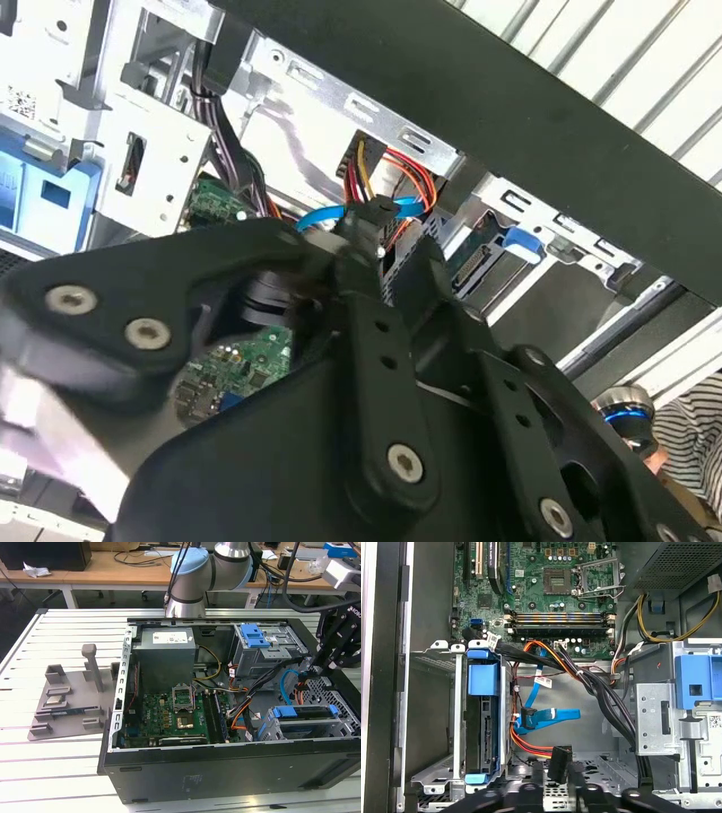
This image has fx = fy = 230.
What's the distance to the plug at (x=558, y=756) from the camera position? 17.7 centimeters
If I'm looking through this camera, how far away is the point at (x=718, y=676)? 19.5 centimeters
I need the actual distance from the point at (x=705, y=550) to the disk at (x=485, y=738), not the on-screen one. 29.2 centimeters
whether the point at (x=691, y=671) is farther from the viewer than the point at (x=522, y=605) Nope
Camera-to-disk at (x=485, y=738) range? 20.3 centimeters
Does the point at (x=414, y=692) appear closer to the camera than the point at (x=714, y=723) in this picture? Nope
If I'm looking through this camera, how far away is the point at (x=705, y=550)? 24.5 centimeters
